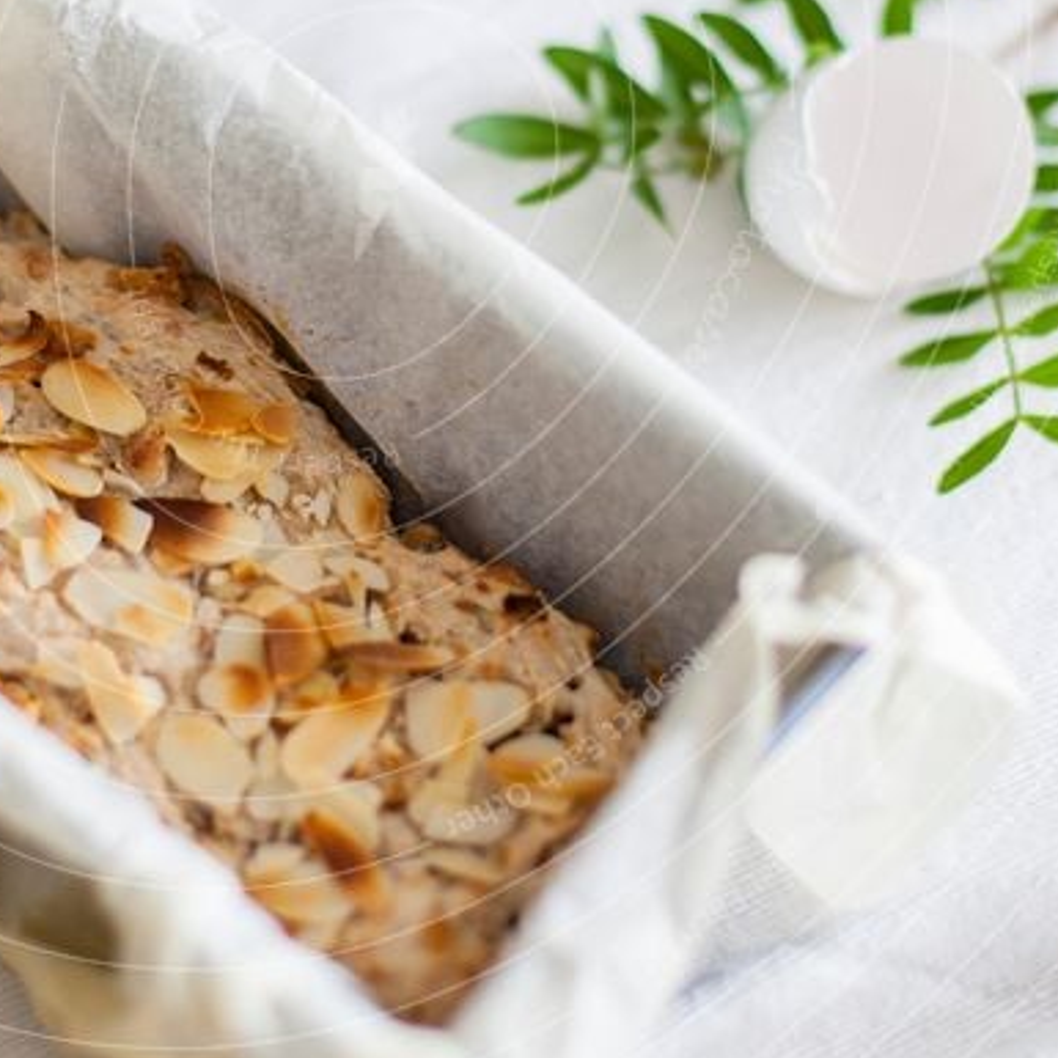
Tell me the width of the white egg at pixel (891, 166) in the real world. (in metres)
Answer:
Around 0.047 m.
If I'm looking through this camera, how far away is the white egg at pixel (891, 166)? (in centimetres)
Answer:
Around 48.8 cm.
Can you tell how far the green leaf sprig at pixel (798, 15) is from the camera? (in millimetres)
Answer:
Around 501 mm.
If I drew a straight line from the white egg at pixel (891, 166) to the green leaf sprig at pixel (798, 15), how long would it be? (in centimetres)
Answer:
Around 3.1 cm.
